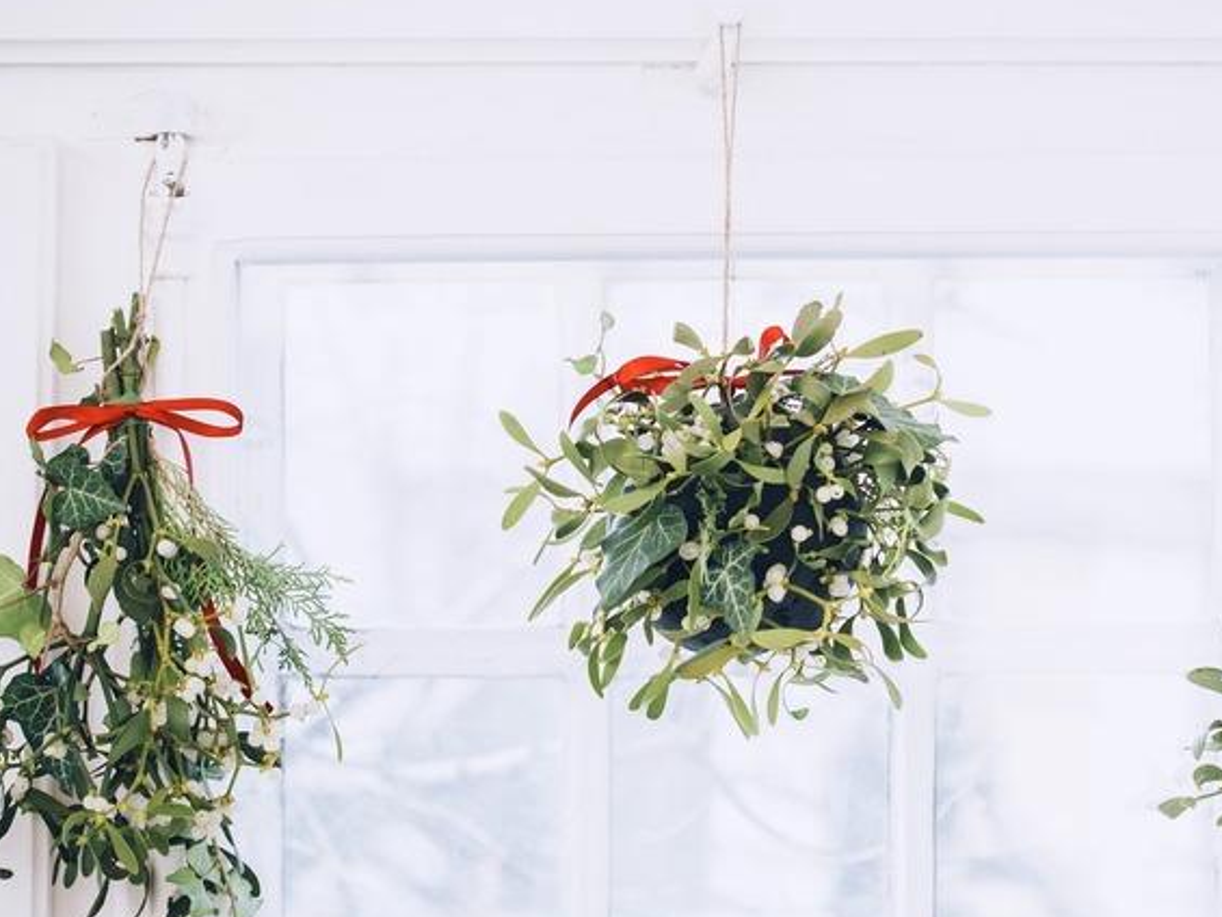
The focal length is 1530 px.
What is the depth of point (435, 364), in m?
1.136
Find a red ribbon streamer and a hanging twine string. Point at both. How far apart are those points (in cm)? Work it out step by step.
Red ribbon streamer: pixel (156, 416), depth: about 98.4 cm
Hanging twine string: pixel (729, 126), depth: about 102.7 cm
Difference across the image: about 41.7 cm
Depth difference = 102.7 - 98.4 = 4.3 cm
Distance = sqrt(difference across the image^2 + depth difference^2) = sqrt(41.7^2 + 4.3^2) = 41.9 cm
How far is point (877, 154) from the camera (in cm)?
103.9
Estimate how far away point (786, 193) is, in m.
1.036
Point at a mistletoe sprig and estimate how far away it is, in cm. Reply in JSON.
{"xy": [747, 513], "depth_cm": 88.1}
